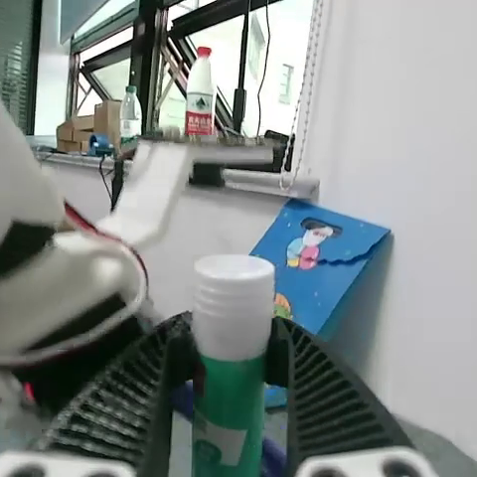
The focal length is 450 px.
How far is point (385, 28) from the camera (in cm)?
56.0
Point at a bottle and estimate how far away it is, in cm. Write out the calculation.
Pixel: (234, 298)
Edges: (198, 365), (263, 368)
Span in pixels = √((263 − 198)² + (368 − 365)²) = 65 px
Real span ≈ 1.7 cm
Depth = focal length × real span ÷ span in pixels = 450 × 1.7 ÷ 65 = 11.8 cm
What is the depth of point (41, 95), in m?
2.350
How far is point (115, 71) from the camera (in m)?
1.916
